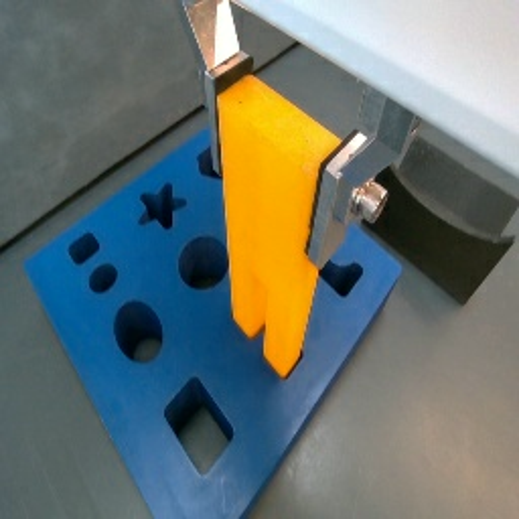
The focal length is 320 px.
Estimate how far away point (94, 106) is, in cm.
37.0
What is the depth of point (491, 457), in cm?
24.2
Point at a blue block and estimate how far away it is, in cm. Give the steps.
Position in the image: (106, 305)
Edge pixels: (55, 242), (312, 408)
Apparent size = sqrt((312 - 55)^2 + (408 - 242)^2) = 306 px
Actual size ≈ 23.4 cm
Distance from the camera = focal length * actual size / apparent size = 320 * 23.4 / 306 = 24.5 cm
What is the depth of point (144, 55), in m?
0.399
